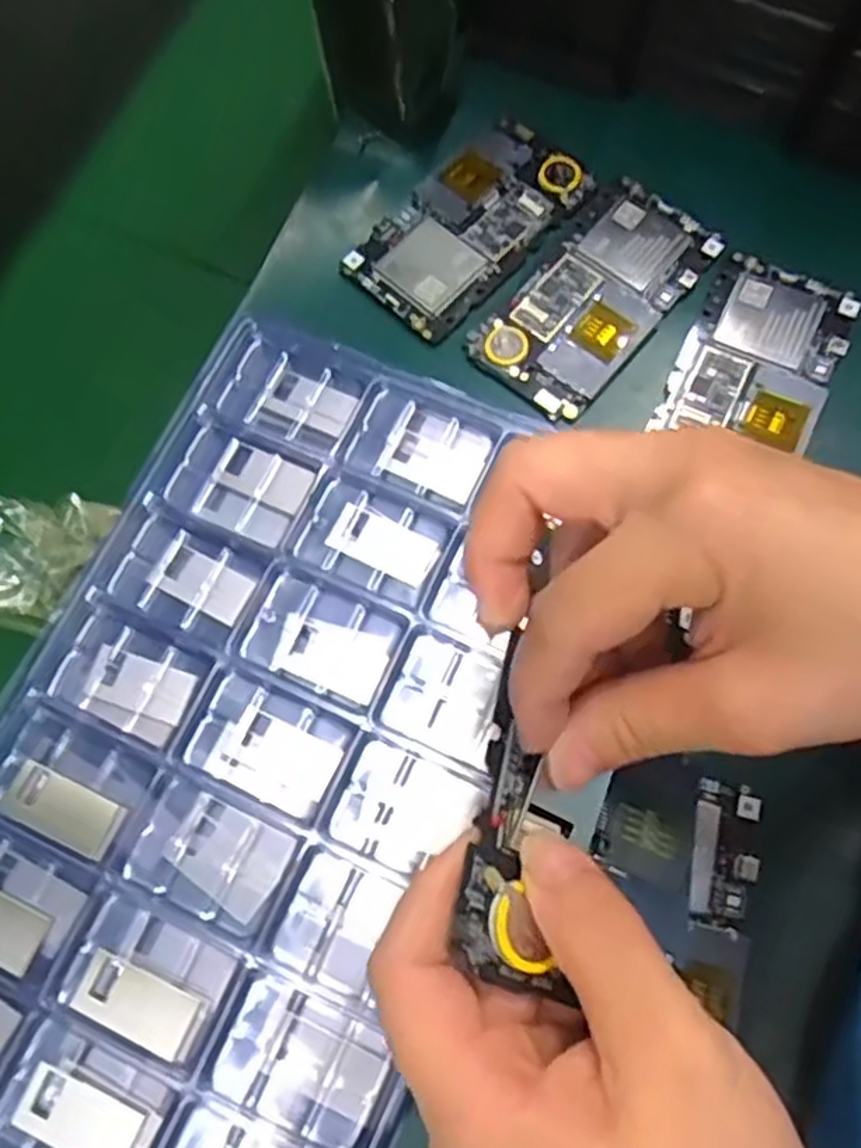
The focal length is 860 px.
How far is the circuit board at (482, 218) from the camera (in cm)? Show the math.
Opposite edges: (383, 307), (548, 143)
True size ≈ 11.6 cm
Size in the image = √((548 - 383)² + (307 - 143)²) = 233 px
Depth = focal length · true size / size in the image = 860 · 11.6 / 233 = 42.8 cm
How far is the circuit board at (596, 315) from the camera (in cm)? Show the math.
Opposite edges: (672, 206), (510, 389)
True size ≈ 11.7 cm
Size in the image = √((672 - 510)² + (389 - 206)²) = 244 px
Depth = focal length · true size / size in the image = 860 · 11.7 / 244 = 41.2 cm
